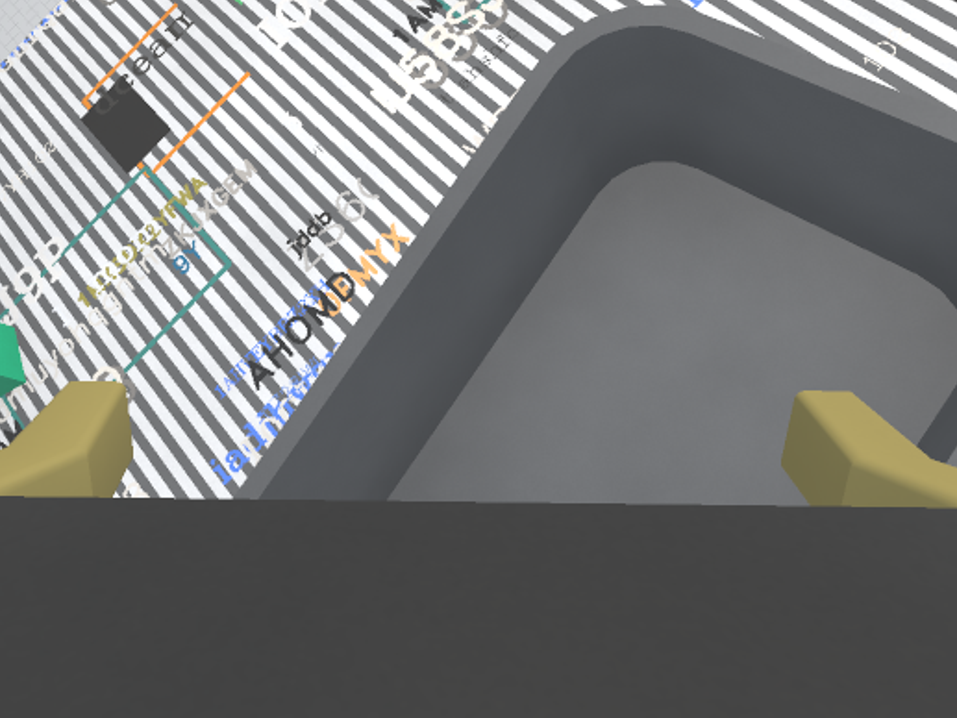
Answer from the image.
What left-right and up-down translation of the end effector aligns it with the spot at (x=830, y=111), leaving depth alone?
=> 94mm right; 26mm up
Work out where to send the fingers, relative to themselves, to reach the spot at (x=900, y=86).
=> 150mm right; 20mm up; 174mm forward
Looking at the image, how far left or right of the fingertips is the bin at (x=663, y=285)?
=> 76mm right
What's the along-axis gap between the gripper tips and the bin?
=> roughly 153mm
